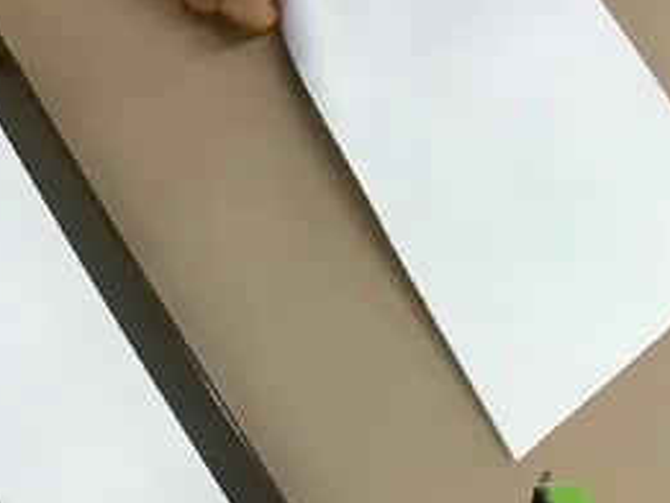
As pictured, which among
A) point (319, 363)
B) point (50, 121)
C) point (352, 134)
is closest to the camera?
point (50, 121)

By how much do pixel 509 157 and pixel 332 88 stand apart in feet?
0.330

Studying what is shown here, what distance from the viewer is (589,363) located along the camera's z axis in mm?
467

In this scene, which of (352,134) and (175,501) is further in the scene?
(352,134)

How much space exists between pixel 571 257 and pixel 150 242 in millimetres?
217

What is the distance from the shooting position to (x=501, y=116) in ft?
1.589

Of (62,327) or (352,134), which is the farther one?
(352,134)

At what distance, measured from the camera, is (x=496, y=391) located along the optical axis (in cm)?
44.8

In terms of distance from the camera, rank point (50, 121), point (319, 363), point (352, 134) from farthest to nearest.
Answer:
point (352, 134), point (319, 363), point (50, 121)

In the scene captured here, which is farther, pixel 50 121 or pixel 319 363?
pixel 319 363

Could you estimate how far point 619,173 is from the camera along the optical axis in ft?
1.641

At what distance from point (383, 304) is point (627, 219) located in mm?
154

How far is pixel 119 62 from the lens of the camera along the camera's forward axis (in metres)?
0.429

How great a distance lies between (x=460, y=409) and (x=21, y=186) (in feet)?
0.756

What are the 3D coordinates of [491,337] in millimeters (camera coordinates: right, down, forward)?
(78, 42, 453)

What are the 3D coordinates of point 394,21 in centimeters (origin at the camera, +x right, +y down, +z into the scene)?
(3.2, -12.0, 47.8)

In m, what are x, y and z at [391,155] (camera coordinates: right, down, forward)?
(0.028, -0.048, 0.460)

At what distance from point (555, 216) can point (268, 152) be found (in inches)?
6.15

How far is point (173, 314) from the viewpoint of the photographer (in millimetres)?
410

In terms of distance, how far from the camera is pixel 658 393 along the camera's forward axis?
47.7 centimetres

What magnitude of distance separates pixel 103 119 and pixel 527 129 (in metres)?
0.221

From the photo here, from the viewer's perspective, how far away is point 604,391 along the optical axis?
467 mm

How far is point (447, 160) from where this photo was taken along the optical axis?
0.468 m
